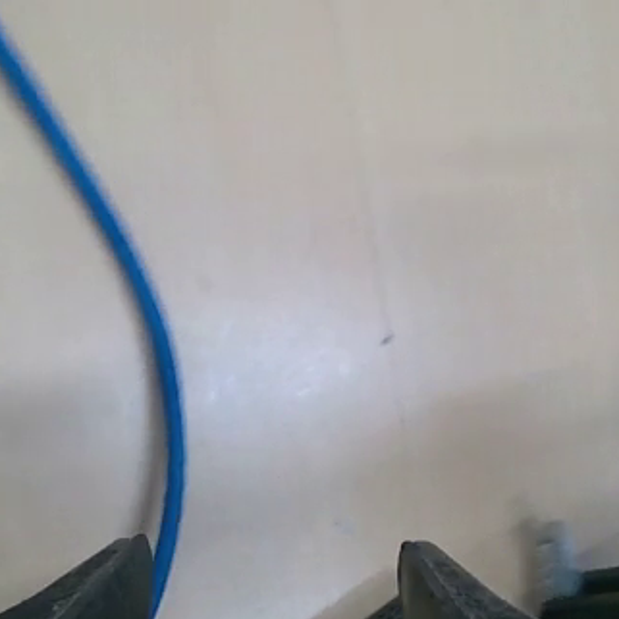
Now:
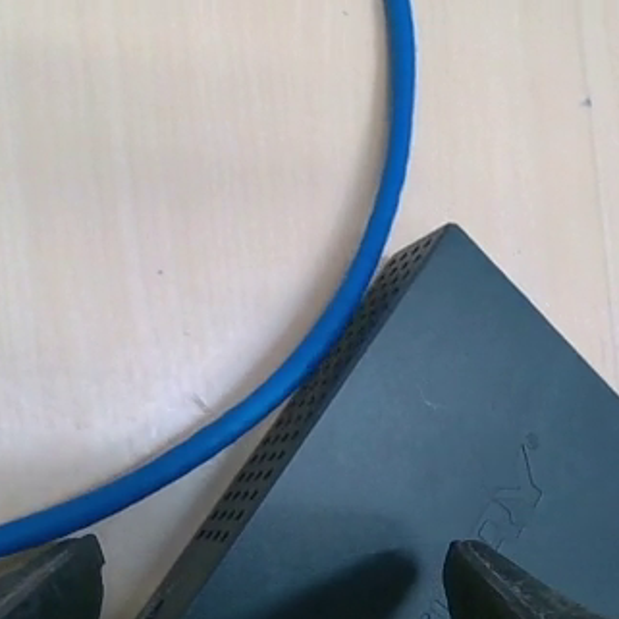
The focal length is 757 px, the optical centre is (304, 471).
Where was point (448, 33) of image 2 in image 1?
[254, 317]
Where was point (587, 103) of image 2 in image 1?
[387, 340]
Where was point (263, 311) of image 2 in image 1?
hidden
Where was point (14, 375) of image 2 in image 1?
out of view
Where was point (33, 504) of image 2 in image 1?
out of view
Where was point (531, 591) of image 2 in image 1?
on the gripper
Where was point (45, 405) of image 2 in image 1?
out of view
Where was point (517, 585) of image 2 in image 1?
on the gripper
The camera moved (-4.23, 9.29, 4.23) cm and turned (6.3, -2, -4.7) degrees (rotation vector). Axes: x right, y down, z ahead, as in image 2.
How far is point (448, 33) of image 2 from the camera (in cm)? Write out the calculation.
Match in image 1: (254, 317)
Lens distortion: small
With the camera's turn undone = (254, 317) rotated by (-6.3, 2, 4.7) degrees = (290, 400)
Shift in y = 400 - 33 = 367 px
Pixels from centre = 400 - 471 = -71 px
Depth = (focal length * move down - pixels from centre * move ahead) / shift = (757 * 9.29 - (-71) * 4.23) / 367 = (7032.53 - (-300.33)) / 367 = 7332.86 / 367 = 20.0 cm
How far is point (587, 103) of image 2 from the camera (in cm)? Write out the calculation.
Match in image 1: (387, 340)
Lens distortion: small
With the camera's turn undone = (387, 340) rotated by (-6.3, 2, 4.7) degrees = (420, 432)
Shift in y = 432 - 103 = 329 px
Pixels from centre = 432 - 471 = -39 px
Depth = (focal length * move down - pixels from centre * move ahead) / shift = (757 * 9.29 - (-39) * 4.23) / 329 = (7032.53 - (-164.97)) / 329 = 7197.5 / 329 = 21.9 cm
